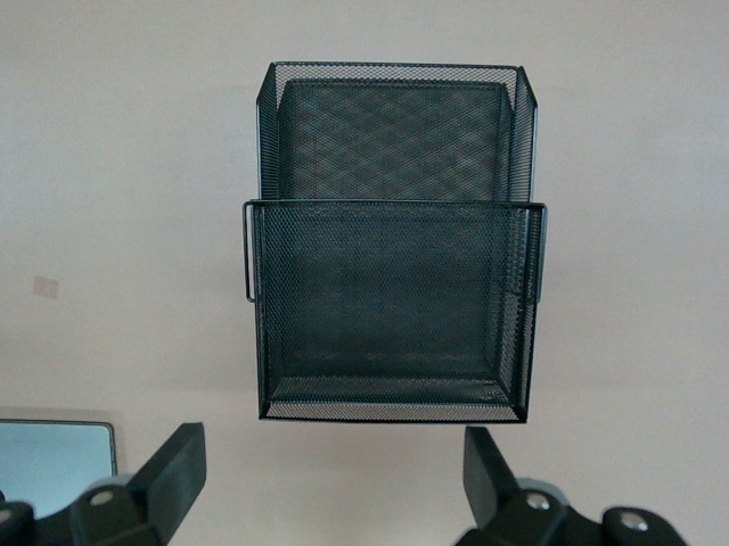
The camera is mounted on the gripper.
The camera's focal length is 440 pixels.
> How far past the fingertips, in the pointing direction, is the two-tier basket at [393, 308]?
0.371 meters
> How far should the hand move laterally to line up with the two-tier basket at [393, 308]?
0.046 meters to the right
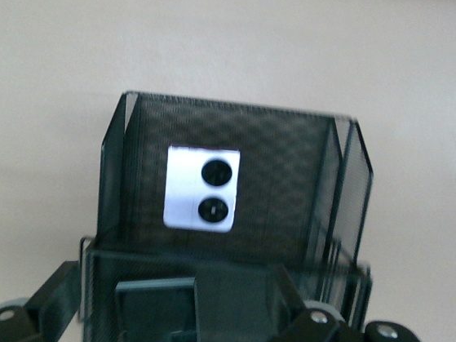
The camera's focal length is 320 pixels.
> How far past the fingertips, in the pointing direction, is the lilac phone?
0.164 meters
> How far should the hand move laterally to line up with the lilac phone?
0.018 meters to the right
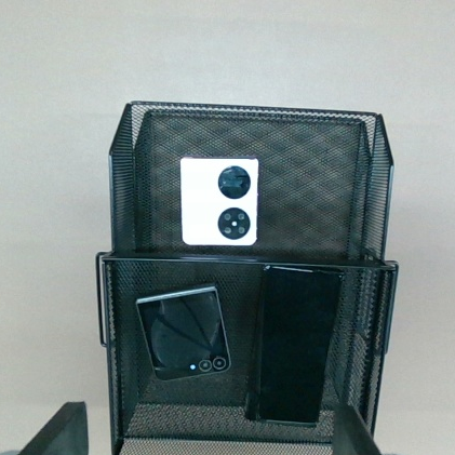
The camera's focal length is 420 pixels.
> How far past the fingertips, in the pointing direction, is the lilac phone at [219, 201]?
0.254 meters
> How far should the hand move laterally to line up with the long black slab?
0.064 meters to the right
